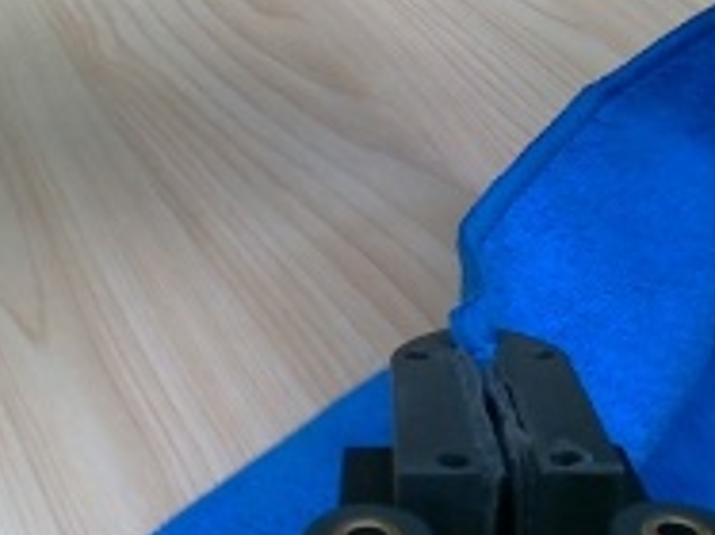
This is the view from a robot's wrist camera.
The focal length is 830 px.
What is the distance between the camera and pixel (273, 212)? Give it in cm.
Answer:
~25.4 centimetres
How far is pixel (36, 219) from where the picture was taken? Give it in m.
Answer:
~0.246 metres
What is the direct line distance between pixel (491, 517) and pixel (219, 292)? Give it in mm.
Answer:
~164 millimetres
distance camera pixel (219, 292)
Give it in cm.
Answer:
~23.2 centimetres
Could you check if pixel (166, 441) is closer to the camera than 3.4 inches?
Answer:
No
